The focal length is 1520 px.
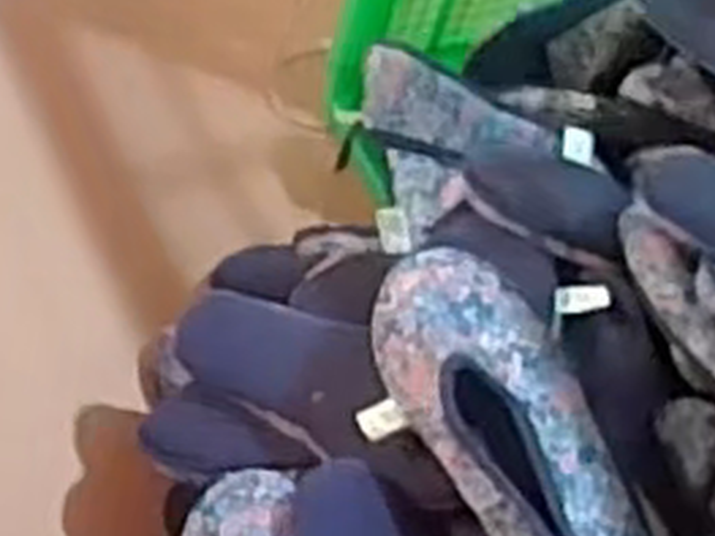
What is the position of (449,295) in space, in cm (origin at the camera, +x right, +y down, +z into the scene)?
(5.4, 1.7, 94.3)

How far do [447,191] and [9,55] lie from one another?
0.457 metres

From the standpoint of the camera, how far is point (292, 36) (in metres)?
1.453

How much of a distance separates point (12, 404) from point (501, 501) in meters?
0.457

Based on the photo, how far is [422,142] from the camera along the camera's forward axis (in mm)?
1284

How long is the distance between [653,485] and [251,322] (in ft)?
0.919

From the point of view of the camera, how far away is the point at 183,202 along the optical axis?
1.365 meters

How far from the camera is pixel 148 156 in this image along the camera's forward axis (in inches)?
54.35

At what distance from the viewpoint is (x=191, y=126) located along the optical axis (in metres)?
1.403

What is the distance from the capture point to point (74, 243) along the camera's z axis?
1.296 m

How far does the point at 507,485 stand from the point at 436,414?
0.058 metres

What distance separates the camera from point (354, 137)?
4.326ft

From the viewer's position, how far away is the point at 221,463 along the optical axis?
102.3 cm

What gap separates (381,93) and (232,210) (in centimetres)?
18.2

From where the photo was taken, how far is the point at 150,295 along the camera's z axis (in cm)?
128.8

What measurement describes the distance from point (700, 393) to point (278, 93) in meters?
0.545

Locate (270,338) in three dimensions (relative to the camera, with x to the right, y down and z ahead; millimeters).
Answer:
(-59, 48, 1042)

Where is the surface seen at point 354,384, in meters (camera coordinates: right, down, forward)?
(-0.003, 0.075, 0.987)
